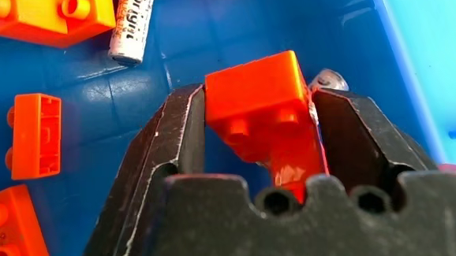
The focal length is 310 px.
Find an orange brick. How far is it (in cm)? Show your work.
Location: (263, 108)
Opposite edges: (229, 145), (315, 120)
Apparent size = √((315 − 229)² + (145 − 120)²) = 90 px
Actual size ≈ 2.9 cm
Depth = focal length × actual size / apparent size = 310 × 2.9 / 90 = 10.0 cm
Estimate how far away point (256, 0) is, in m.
0.140
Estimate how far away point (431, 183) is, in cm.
5.8
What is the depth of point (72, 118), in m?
0.128
